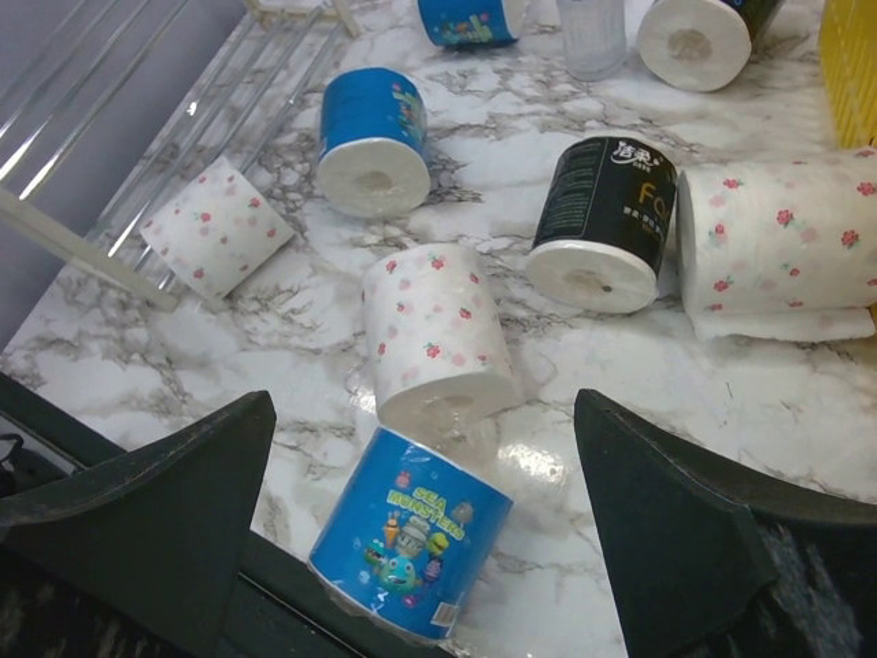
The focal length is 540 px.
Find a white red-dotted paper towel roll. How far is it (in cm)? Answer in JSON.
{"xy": [777, 236], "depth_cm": 33.8}
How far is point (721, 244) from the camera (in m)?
0.347
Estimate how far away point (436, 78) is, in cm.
65.1
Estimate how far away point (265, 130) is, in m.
0.712
